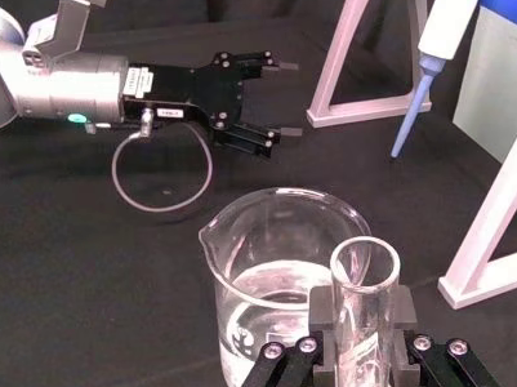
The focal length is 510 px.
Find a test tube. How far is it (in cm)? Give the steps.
Pixel: (364, 342)
Endpoints: (334, 320), (393, 320)
Size in the image = 393 - 334 = 59 px
True size ≈ 1.7 cm
Depth = focal length * true size / size in the image = 510 * 1.7 / 59 = 14.7 cm
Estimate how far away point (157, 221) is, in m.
0.454
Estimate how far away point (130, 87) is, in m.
0.414
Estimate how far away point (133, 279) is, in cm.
40.0
